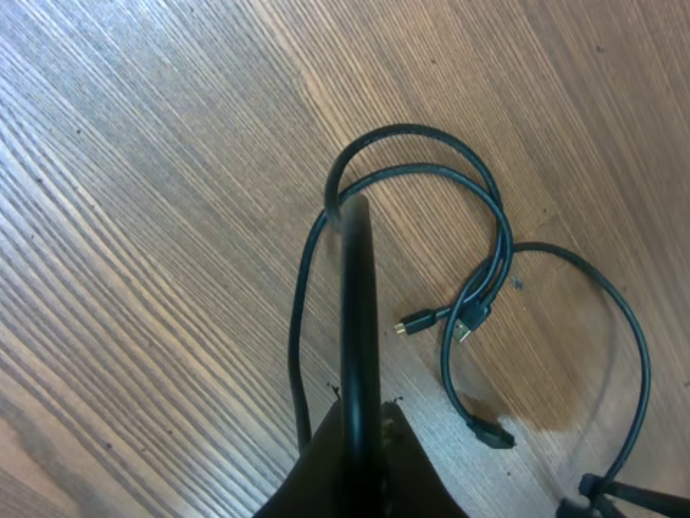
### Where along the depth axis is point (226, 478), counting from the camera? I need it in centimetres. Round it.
32 centimetres

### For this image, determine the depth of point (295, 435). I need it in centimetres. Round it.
32 centimetres

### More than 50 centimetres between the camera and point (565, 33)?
No

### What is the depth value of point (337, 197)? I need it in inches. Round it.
11 inches

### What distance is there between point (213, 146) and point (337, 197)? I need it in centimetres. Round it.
7 centimetres

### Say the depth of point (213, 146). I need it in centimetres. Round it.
26 centimetres

